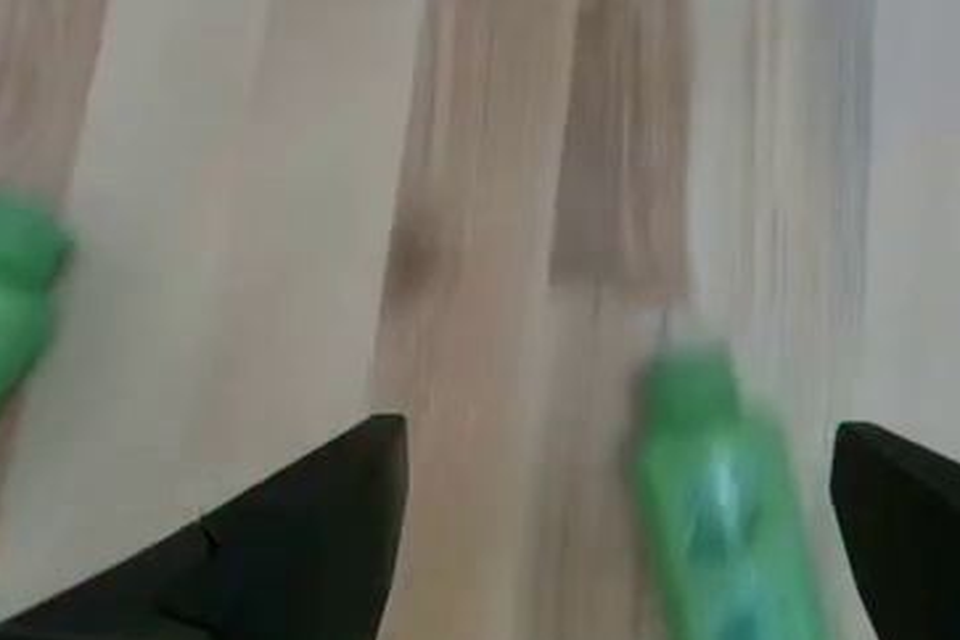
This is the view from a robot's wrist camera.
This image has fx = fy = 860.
Suppose two copies of the cap seen at (x=14, y=236) slid sideways at the same speed in opposite directions. Which way, right or left, is the one that exits the photo last going?
right
Is a rightward sweep from the image centre the one that risks meeting the cap seen at (x=14, y=236)?
no
